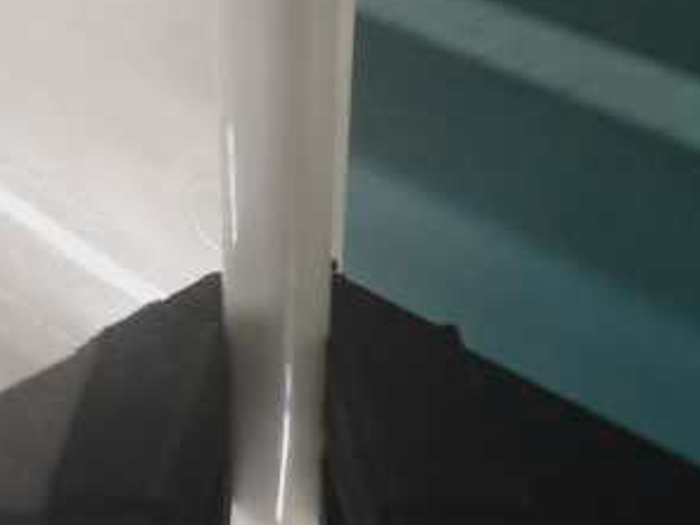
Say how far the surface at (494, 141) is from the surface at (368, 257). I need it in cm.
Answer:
4.3 cm
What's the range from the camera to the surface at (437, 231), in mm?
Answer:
310 mm
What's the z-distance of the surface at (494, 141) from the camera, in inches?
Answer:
11.5 in
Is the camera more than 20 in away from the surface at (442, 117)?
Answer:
No
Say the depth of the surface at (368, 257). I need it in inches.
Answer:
12.7 in
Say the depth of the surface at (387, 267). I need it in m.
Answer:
0.320 m
